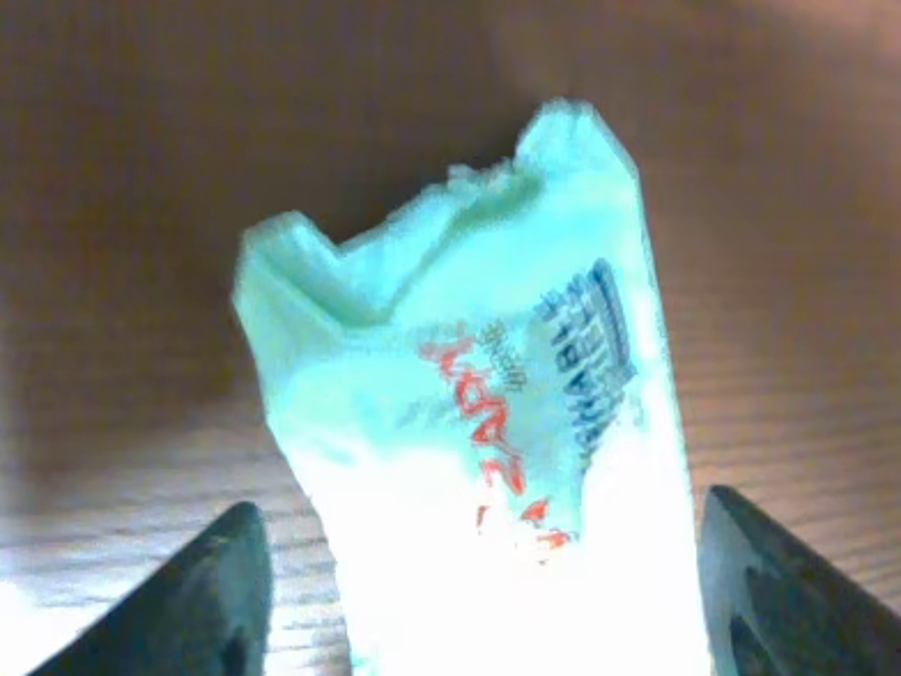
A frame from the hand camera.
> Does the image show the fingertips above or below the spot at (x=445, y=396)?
below
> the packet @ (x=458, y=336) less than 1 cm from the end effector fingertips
nope
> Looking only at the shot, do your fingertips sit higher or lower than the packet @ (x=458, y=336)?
lower
